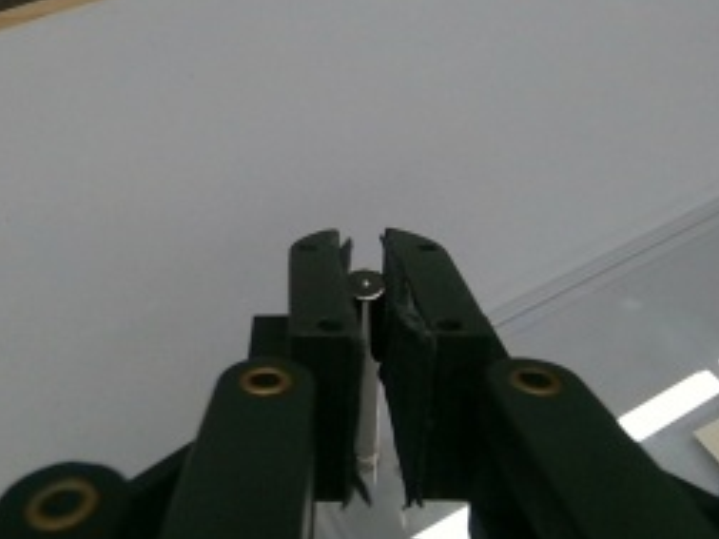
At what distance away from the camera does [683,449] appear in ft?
0.491

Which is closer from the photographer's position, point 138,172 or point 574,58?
point 138,172

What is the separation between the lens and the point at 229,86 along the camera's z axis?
0.235m

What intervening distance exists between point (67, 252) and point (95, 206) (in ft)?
0.065

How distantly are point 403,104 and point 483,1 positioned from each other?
7.8 centimetres

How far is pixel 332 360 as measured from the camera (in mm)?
80

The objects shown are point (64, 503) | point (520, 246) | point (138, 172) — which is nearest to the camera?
point (64, 503)

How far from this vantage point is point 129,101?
23.0 cm

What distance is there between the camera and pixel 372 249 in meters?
0.186

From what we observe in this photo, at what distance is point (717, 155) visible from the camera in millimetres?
208

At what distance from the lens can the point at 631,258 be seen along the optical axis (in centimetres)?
18.3

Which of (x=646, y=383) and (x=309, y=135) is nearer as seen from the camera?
(x=646, y=383)

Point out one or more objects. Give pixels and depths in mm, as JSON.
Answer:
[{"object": "small round stud", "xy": [369, 283], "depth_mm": 97}]

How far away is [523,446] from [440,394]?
0.017 meters

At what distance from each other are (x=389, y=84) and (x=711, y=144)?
0.358ft

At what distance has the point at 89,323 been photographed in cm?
17.0

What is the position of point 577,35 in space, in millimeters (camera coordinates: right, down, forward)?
(86, -93, 251)

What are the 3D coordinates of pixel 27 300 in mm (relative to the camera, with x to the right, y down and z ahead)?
(-98, 9, 174)
